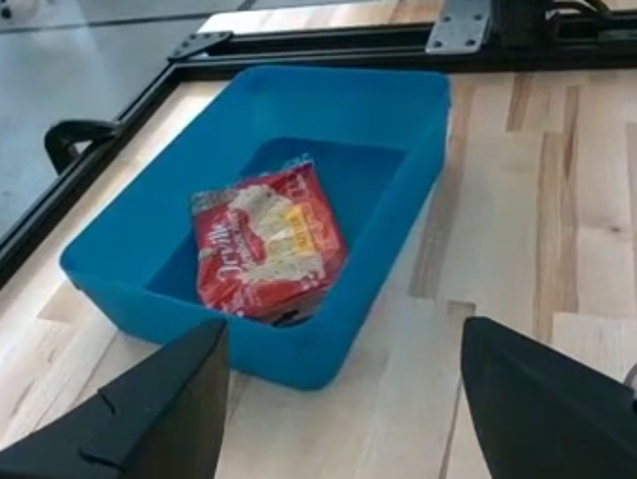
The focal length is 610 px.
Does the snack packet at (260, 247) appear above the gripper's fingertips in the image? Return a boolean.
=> True
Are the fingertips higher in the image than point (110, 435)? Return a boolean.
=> True
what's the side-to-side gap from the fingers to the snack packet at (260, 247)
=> Left: 0.034 metres
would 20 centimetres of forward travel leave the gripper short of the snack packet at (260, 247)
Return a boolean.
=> True
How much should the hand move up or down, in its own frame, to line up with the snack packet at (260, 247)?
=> Down: 0.094 metres
